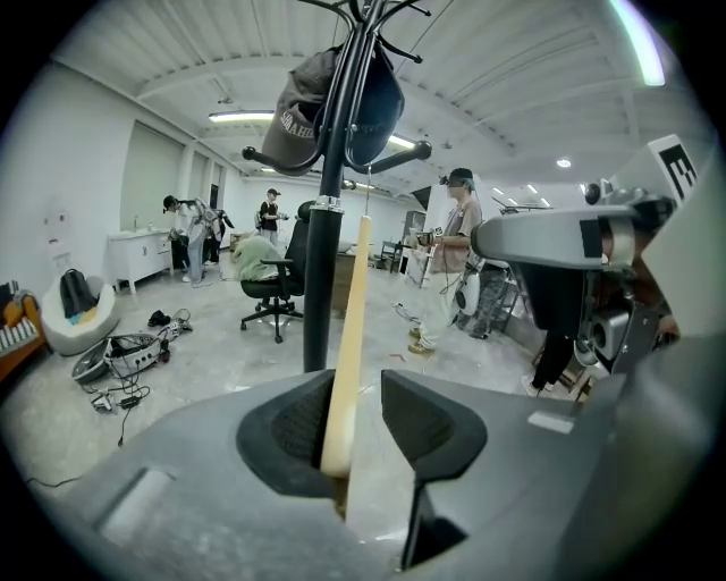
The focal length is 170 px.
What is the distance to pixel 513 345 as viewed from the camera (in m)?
1.90

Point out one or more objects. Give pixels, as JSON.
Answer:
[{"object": "cap", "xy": [297, 126]}]

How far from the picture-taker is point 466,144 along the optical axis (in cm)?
226.1

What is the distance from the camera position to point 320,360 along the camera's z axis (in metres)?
0.33

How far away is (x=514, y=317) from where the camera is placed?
2.18 meters

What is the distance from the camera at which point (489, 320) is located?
202.2 cm

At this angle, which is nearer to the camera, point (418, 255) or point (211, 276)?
point (211, 276)

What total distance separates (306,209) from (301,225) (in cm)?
18.1

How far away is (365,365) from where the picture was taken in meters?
1.32

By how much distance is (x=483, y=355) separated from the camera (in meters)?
1.65

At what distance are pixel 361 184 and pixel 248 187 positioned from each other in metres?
3.62

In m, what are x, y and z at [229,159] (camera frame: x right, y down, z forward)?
(-3.796, -3.647, 3.424)

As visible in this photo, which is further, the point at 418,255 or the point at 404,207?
the point at 404,207

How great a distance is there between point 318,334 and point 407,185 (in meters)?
5.84

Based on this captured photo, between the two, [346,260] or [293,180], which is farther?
[293,180]

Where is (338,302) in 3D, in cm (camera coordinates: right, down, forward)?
(-25.1, 14.6, 169.5)

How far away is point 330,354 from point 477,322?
1973 millimetres

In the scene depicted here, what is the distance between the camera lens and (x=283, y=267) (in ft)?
4.06
